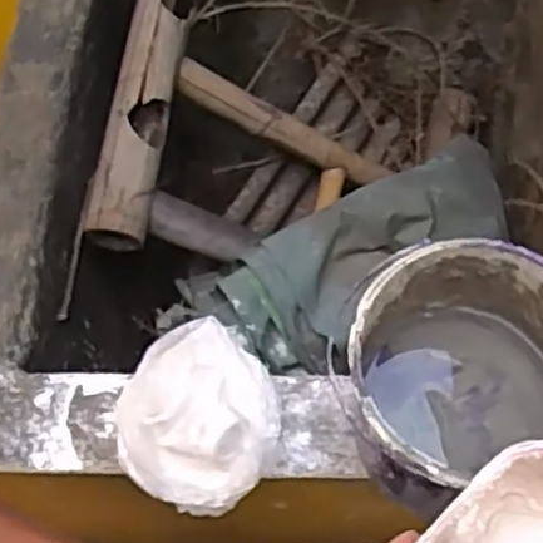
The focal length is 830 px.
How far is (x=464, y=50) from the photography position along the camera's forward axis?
159.6 cm

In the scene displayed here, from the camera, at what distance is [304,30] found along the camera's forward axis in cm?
134.5

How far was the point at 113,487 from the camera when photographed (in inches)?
28.83

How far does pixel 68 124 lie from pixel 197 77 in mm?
272

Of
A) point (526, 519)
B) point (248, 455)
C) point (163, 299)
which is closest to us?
point (526, 519)

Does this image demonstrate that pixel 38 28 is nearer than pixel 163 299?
Yes

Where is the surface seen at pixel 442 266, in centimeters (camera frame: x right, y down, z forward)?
(14.0, -0.4, 68.1)

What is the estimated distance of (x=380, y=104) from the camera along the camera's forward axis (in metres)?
1.550

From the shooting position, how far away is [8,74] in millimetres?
903

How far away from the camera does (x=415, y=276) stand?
2.211 feet

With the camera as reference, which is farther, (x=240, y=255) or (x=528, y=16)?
(x=528, y=16)

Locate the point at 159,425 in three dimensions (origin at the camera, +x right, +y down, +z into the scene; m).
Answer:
(-0.094, 0.130, 0.714)

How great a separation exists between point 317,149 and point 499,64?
532mm

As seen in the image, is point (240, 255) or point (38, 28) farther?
point (240, 255)

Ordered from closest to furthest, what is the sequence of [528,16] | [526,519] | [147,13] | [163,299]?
[526,519]
[147,13]
[163,299]
[528,16]

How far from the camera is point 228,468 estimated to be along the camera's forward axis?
722mm

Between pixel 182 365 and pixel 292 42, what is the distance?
29.96 inches

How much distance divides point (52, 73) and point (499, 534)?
72.8 centimetres

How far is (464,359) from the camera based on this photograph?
777 millimetres

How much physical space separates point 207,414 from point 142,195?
350mm

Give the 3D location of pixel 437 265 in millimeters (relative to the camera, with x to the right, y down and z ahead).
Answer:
(135, -5, 676)

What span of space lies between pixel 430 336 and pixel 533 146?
0.709 metres

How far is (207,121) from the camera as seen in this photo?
60.43 inches
